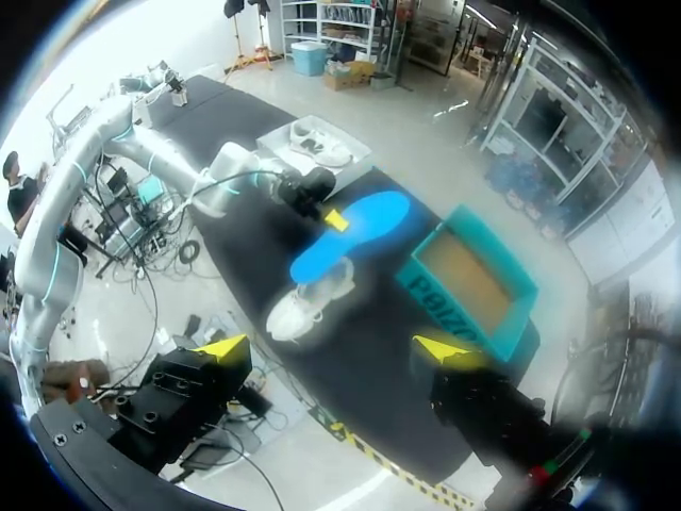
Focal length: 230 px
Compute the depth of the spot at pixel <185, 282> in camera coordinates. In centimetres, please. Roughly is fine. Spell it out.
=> one hundred thirty-nine centimetres
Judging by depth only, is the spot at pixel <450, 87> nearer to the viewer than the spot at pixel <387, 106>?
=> no
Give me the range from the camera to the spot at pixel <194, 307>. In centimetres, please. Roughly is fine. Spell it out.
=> one hundred thirty-two centimetres
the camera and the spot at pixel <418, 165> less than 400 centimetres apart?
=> yes
